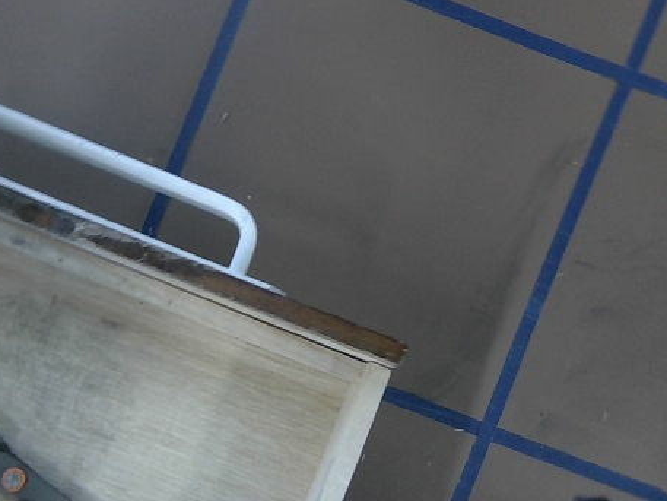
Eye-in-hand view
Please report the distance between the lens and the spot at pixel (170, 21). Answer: 17.4 inches
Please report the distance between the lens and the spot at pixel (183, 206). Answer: 17.3 inches
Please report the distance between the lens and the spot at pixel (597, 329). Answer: 17.3 inches
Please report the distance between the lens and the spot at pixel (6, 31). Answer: 17.3 inches
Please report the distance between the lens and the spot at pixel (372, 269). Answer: 17.3 inches
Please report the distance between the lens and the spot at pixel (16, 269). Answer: 13.3 inches
